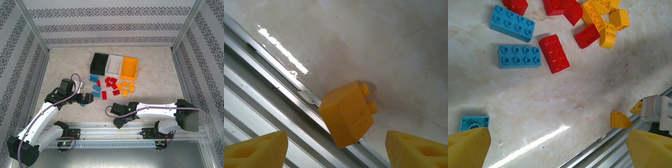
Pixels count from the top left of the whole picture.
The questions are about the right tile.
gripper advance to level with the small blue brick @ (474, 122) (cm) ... 6.9
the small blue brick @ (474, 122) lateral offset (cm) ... left 11.1
